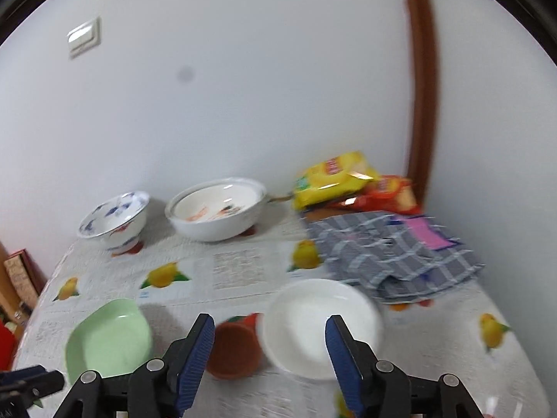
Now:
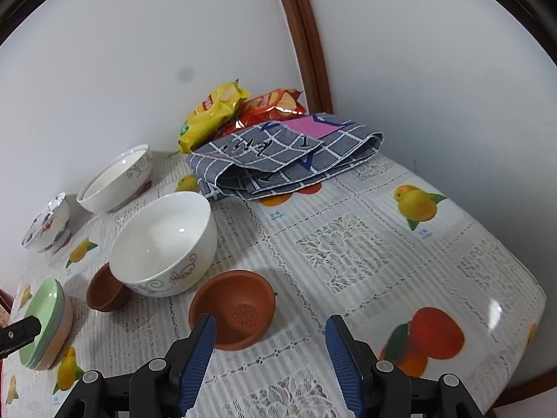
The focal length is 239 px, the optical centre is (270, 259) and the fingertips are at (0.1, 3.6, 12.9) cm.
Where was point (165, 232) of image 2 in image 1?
[301, 314]
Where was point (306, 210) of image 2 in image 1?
[421, 323]
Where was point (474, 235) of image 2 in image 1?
[522, 366]
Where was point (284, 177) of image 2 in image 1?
[409, 286]
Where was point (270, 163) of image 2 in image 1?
[398, 268]
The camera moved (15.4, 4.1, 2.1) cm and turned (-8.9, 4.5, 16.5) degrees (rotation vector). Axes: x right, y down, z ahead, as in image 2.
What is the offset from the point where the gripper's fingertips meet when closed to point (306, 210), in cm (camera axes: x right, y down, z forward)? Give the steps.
In image 1: (421, 323)
Lens distortion: too large to triangulate
Depth by eye ≈ 27.1 cm
Right of the camera ≈ 4.3 cm
Down from the camera ≈ -5.6 cm
Offset = (right, down, depth) − fingertips = (4.3, -5.6, 27.1) − (0.1, 3.6, 12.9) = (4.2, -9.2, 14.2) cm
Would the fingertips close on that exact spot? no
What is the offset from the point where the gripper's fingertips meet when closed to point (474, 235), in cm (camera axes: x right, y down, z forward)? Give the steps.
In image 1: (522, 366)
Lens distortion: too large to triangulate
Depth by eye ≈ 19.2 cm
Right of the camera ≈ 22.7 cm
Down from the camera ≈ -2.6 cm
Offset = (right, down, depth) − fingertips = (22.7, -2.6, 19.2) − (0.1, 3.6, 12.9) = (22.6, -6.2, 6.3) cm
Would the fingertips close on that exact spot? no
